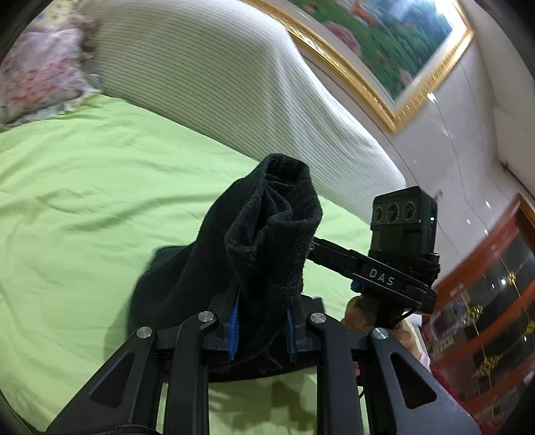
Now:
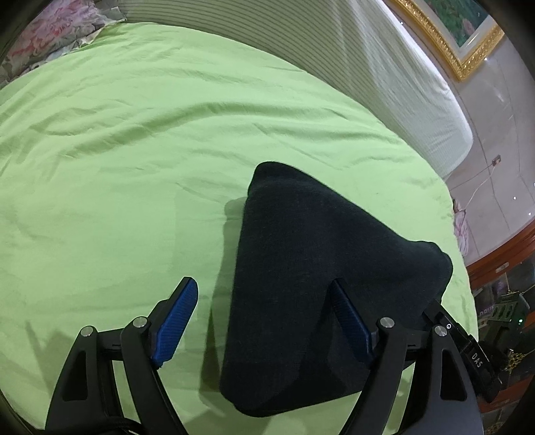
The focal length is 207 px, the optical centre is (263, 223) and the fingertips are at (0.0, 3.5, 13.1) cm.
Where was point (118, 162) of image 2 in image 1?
[103, 241]
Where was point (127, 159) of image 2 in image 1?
[108, 239]
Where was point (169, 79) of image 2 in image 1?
[133, 173]
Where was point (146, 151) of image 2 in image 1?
[119, 234]
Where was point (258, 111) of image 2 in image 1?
[194, 199]
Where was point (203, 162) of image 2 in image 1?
[155, 243]
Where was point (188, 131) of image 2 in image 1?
[146, 220]
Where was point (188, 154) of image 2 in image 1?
[145, 237]
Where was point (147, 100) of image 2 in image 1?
[118, 191]
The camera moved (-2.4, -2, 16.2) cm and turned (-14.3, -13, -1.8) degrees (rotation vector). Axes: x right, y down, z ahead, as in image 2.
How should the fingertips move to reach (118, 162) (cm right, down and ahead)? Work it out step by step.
Same point in image 1: (103, 241)
Lens distortion: too large to triangulate
Estimated depth ~ 14.0 cm
Right of the camera ~ -12.5 cm
Down from the camera ~ -5.2 cm
From the fingertips = (right, down, depth) - fingertips = (-12.5, -5.2, 14.0) - (0.0, 3.5, 13.1) = (-12.5, -8.7, 0.9) cm
Would closing now pinch that exact spot? no
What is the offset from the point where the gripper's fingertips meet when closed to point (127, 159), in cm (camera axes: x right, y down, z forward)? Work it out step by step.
Same point in image 1: (108, 239)
Lens distortion: too large to triangulate
Estimated depth ~ 14.5 cm
Right of the camera ~ -11.8 cm
Down from the camera ~ -5.6 cm
From the fingertips = (right, down, depth) - fingertips = (-11.8, -5.6, 14.5) - (0.0, 3.5, 13.1) = (-11.8, -9.1, 1.4) cm
Would closing now pinch that exact spot? no
